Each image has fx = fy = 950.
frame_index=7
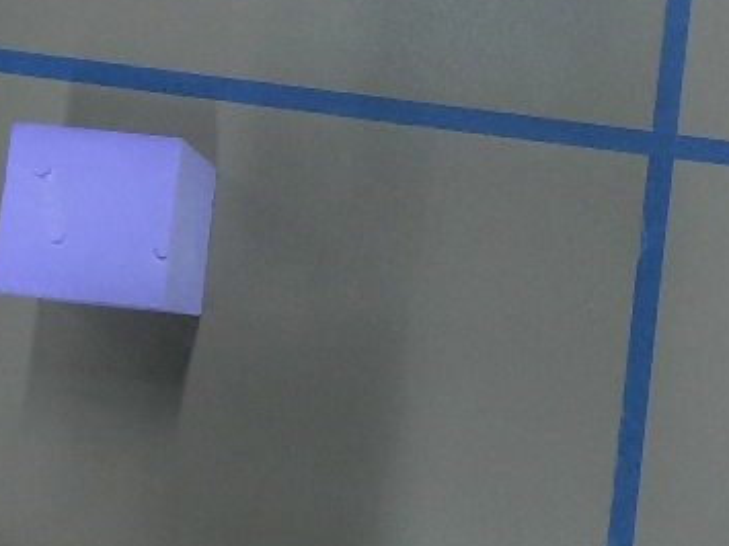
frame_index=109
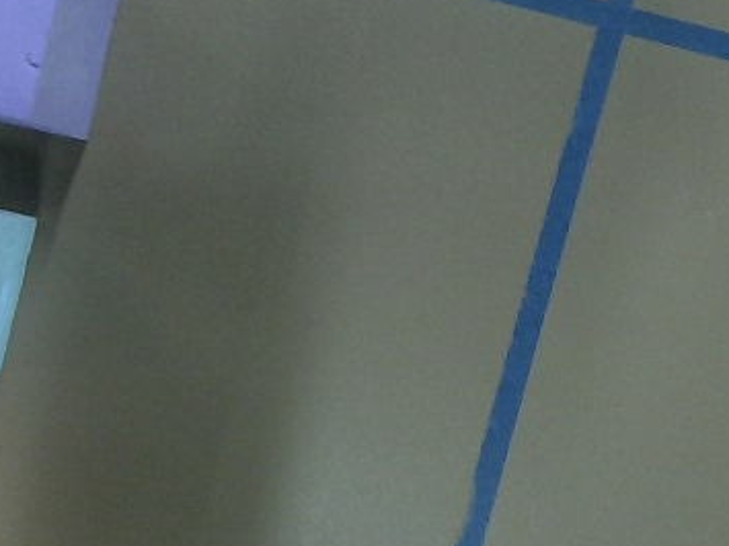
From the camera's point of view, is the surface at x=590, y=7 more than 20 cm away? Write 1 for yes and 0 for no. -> 1
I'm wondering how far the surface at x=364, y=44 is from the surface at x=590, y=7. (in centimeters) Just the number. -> 8.6
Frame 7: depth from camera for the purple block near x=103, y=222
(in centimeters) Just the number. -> 33.0
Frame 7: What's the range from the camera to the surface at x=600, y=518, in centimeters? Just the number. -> 37.4
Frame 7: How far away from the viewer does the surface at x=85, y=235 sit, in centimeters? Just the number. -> 33.0
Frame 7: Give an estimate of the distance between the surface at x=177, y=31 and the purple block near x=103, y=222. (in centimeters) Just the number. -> 10.8
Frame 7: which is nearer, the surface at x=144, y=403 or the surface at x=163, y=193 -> surface at x=163, y=193
